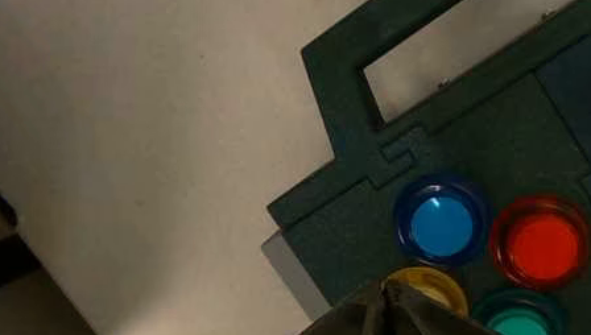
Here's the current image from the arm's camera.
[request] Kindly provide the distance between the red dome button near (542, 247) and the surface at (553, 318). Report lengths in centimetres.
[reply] 2.6
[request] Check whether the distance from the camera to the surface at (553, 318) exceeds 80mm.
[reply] yes
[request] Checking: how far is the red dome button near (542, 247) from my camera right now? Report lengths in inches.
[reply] 6.6
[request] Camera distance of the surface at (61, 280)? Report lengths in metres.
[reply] 0.328
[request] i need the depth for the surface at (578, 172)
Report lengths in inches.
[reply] 6.7
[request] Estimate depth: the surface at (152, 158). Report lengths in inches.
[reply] 11.9
